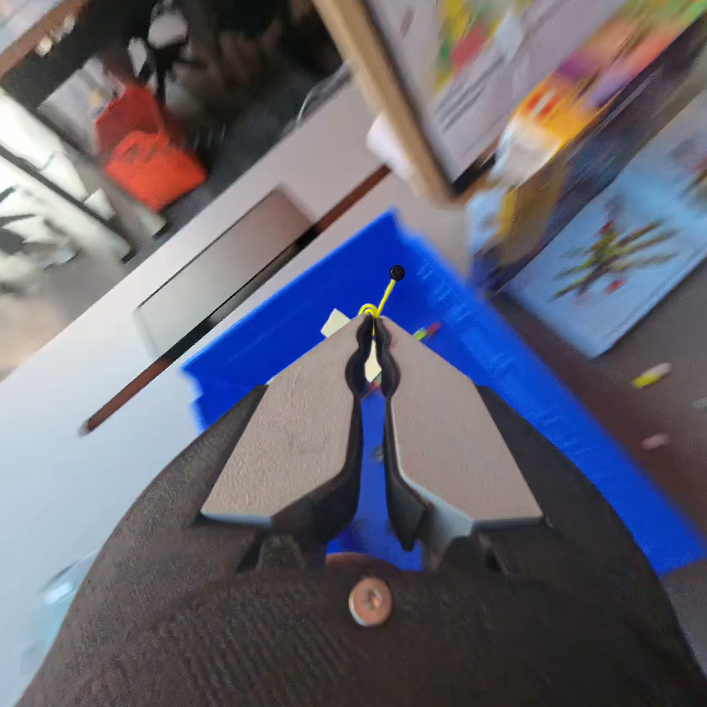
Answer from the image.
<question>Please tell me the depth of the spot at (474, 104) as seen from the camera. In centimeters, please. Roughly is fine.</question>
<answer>Close to 27 cm.</answer>
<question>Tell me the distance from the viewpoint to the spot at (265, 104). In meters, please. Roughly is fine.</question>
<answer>The camera is 1.76 m from the spot at (265, 104).</answer>
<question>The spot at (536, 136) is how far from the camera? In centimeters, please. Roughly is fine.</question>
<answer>The camera is 22 cm from the spot at (536, 136).</answer>
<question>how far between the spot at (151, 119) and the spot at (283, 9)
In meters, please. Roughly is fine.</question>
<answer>About 0.84 m, straight-line.</answer>
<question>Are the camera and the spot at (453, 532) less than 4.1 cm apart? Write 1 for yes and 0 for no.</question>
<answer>0</answer>
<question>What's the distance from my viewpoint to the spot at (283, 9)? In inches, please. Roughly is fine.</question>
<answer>Maybe 69 in.</answer>
